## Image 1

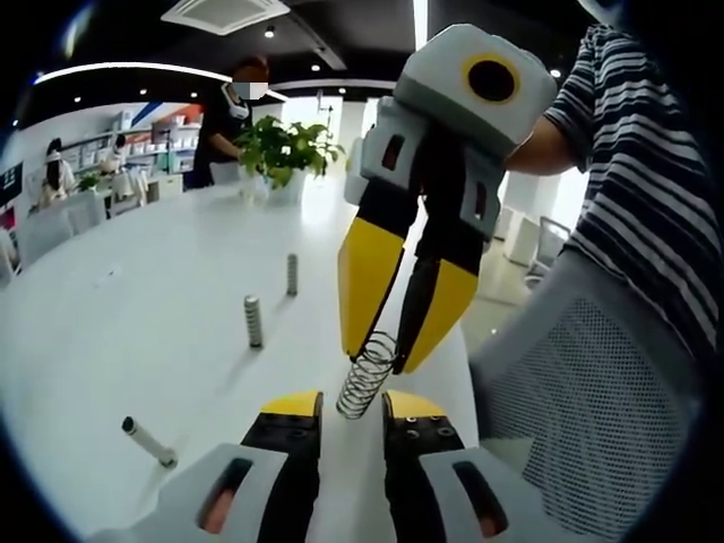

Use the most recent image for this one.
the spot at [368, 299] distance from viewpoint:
80 millimetres
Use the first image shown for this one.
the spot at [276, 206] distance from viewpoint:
738 millimetres
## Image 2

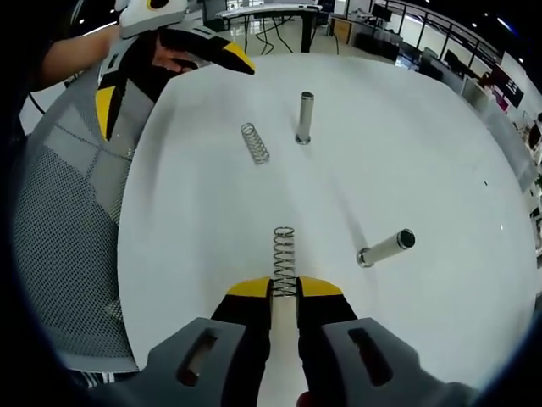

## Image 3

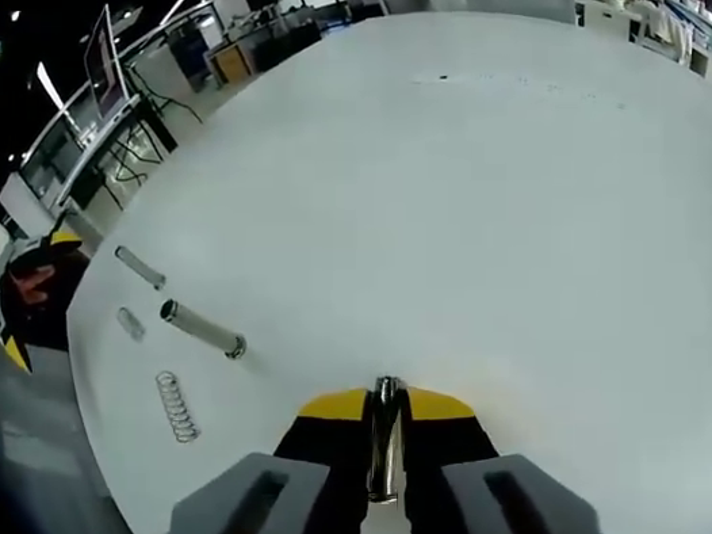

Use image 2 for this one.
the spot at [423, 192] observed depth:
155 millimetres
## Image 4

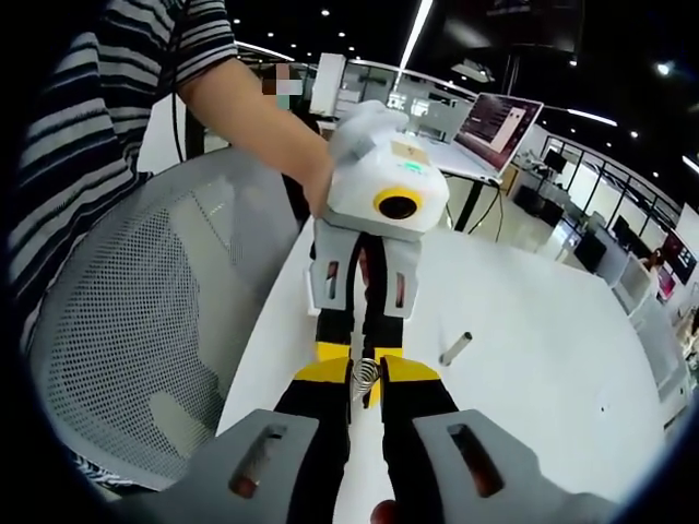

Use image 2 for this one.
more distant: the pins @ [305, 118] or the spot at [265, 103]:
the spot at [265, 103]
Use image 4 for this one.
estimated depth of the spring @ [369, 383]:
116 millimetres
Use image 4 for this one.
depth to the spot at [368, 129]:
121 millimetres
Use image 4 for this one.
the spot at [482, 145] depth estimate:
537 millimetres
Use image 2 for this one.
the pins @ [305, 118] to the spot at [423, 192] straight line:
155 millimetres
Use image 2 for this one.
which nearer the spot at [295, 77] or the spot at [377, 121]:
the spot at [377, 121]
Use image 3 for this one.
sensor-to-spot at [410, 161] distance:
205 millimetres
